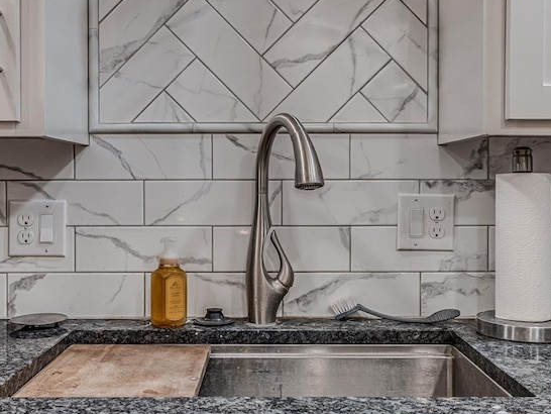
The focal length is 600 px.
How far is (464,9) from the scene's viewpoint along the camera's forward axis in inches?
46.1

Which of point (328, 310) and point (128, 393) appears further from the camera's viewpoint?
point (328, 310)

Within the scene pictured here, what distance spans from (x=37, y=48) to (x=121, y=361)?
567 millimetres

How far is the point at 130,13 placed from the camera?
4.33 feet

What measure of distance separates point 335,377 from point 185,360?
323mm

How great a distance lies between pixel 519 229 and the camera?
1.12 metres

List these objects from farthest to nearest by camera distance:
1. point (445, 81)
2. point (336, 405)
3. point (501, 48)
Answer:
1. point (445, 81)
2. point (501, 48)
3. point (336, 405)

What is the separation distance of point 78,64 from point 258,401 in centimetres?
82

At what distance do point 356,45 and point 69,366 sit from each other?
0.87 m

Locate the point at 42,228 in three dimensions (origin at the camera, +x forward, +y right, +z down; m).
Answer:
(1.30, -0.50, 0.05)

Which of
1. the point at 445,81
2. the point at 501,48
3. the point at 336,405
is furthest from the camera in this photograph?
the point at 445,81

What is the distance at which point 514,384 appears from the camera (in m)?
0.89

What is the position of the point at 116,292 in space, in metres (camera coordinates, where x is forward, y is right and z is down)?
(1.31, -0.35, 0.19)

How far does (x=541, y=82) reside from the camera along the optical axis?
106 centimetres

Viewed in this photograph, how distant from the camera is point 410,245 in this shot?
52.0 inches

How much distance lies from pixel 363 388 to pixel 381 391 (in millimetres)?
38

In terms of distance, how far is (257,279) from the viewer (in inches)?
47.9

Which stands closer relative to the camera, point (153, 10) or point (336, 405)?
point (336, 405)

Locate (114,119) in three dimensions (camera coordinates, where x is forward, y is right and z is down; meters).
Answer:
(1.31, -0.35, -0.19)

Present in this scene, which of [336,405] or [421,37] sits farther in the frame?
[421,37]

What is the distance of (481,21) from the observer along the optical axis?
1086 mm

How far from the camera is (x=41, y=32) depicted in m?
1.05

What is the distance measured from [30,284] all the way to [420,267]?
853 millimetres
